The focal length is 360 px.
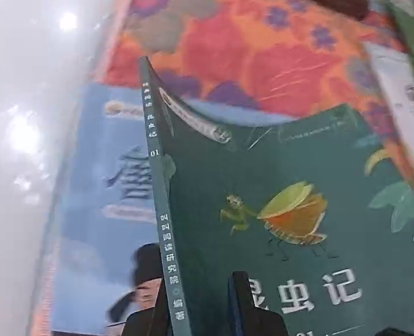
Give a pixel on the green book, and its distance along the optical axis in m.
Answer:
[300,211], 0.198 m

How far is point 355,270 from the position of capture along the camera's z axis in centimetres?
17.6

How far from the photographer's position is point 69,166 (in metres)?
0.19

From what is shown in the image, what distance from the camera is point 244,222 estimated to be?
182 millimetres

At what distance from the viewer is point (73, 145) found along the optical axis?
19.6cm

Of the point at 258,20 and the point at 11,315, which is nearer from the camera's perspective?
the point at 11,315

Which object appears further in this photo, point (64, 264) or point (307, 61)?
point (307, 61)

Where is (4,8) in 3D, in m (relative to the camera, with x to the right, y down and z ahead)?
(-0.176, -0.143, 0.251)

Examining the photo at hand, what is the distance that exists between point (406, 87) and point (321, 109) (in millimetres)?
131

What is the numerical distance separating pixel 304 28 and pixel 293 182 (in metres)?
0.17

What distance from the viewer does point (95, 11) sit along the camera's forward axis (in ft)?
0.88

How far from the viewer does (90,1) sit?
272mm

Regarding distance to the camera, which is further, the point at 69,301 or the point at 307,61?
the point at 307,61

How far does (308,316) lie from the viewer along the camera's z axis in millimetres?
159

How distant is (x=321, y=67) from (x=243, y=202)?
0.17 metres

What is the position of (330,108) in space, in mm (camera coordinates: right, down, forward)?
(92, -46, 252)

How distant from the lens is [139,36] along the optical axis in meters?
0.25

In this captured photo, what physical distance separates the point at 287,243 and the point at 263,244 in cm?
1.5
